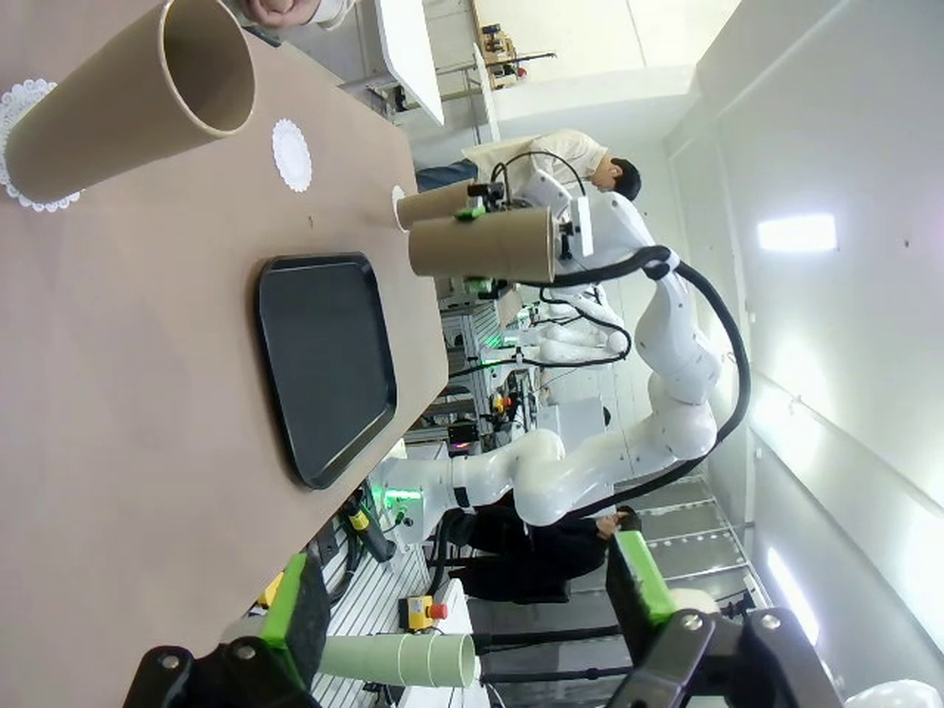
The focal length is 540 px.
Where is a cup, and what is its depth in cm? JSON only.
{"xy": [168, 87], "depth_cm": 19.2}
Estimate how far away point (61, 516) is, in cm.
25.4
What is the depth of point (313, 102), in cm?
68.4
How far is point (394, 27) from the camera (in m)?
1.18
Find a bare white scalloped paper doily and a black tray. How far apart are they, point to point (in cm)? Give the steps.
Bare white scalloped paper doily: at (289, 148), depth ≈ 60.9 cm
Black tray: at (322, 331), depth ≈ 65.0 cm
Offset in the image plane ≈ 23.3 cm
Depth offset = 65.0 − 60.9 = 4.1 cm
Total distance = √(offset in the image plane² + depth offset²) = √(23.3² + 4.1²) = 23.7 cm
